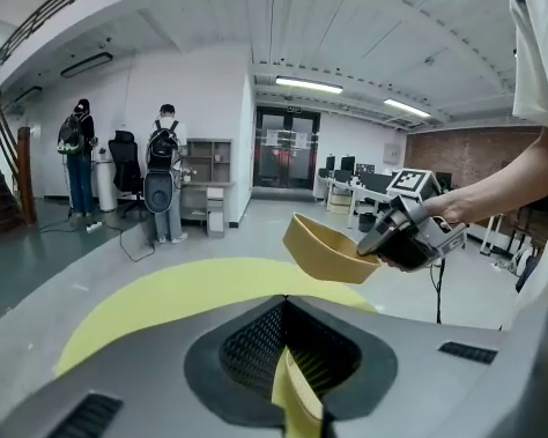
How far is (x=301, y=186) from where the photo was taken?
16.429 feet

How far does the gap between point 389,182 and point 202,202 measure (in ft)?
8.338

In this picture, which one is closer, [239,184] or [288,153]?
[239,184]

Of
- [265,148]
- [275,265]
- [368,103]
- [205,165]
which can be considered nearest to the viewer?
[275,265]

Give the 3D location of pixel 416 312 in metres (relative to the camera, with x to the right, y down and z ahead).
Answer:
(1.156, 0.794, 1.079)

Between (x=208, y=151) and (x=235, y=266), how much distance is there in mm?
2181

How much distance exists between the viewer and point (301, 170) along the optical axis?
4854 millimetres

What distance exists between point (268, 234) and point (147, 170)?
1.717 m

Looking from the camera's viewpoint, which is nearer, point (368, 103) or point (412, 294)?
point (412, 294)

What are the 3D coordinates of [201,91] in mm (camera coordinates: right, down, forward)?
(-1043, -1764, 2027)

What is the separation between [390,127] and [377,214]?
3466 mm

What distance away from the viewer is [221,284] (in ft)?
1.390

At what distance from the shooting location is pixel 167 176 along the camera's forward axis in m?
1.691

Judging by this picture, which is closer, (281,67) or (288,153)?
(281,67)

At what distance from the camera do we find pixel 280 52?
6.969ft

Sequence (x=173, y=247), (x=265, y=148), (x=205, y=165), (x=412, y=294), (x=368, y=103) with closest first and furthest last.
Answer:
(x=412, y=294) < (x=173, y=247) < (x=205, y=165) < (x=368, y=103) < (x=265, y=148)

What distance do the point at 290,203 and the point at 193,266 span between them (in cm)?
396.5

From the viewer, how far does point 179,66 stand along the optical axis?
186.5 centimetres

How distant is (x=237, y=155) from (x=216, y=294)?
2.234 metres

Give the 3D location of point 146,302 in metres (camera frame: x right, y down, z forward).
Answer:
(-0.284, 0.185, 0.325)

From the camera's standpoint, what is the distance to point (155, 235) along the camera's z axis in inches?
80.78

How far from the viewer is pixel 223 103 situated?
6.912 ft

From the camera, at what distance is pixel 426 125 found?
366.6 centimetres
